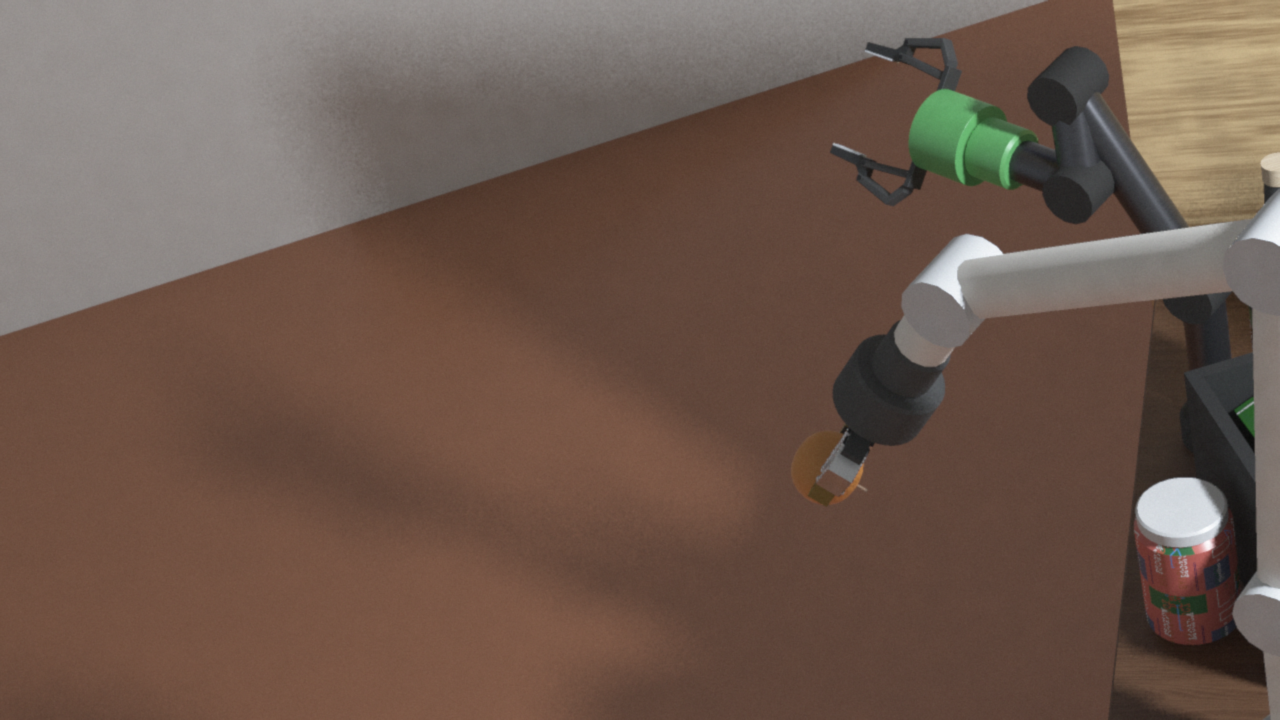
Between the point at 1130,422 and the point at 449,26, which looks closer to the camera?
the point at 1130,422

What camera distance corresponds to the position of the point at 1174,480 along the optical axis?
2.021 meters

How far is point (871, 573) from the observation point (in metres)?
3.352

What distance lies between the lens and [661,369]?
12.707 feet

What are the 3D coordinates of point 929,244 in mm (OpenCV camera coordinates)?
(497, -198, 3983)

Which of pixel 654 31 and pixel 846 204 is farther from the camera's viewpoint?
pixel 654 31

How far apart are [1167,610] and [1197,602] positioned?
0.030 meters

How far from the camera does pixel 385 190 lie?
4475mm

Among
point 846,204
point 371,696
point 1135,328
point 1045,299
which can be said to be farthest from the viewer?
point 846,204

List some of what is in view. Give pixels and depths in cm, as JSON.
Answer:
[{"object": "jar", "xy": [1187, 560], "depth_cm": 197.5}]

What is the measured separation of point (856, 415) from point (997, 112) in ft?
1.338

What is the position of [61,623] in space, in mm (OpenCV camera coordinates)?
(-922, 420, 3701)

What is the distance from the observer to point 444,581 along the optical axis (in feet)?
11.687

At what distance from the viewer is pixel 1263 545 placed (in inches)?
68.65

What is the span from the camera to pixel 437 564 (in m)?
3.599

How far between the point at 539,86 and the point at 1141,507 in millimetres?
2584

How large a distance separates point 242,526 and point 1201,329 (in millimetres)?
2039

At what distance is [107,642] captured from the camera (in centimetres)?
363.5
